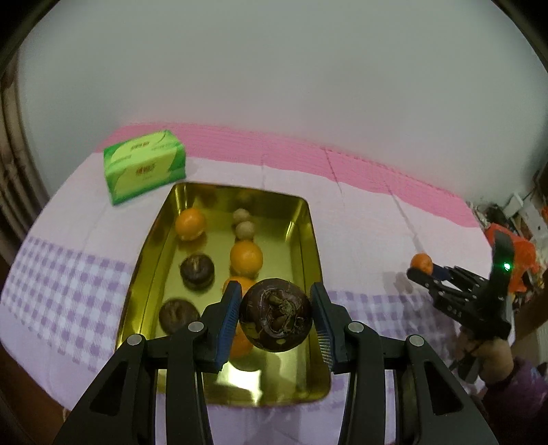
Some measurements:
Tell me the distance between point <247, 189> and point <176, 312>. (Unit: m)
0.165 m.
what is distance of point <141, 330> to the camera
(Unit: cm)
15.9 cm.
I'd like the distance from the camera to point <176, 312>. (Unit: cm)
16.6 cm.
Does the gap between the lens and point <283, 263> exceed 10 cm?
Yes.
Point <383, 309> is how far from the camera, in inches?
9.4 in.
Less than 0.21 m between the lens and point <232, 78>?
No.
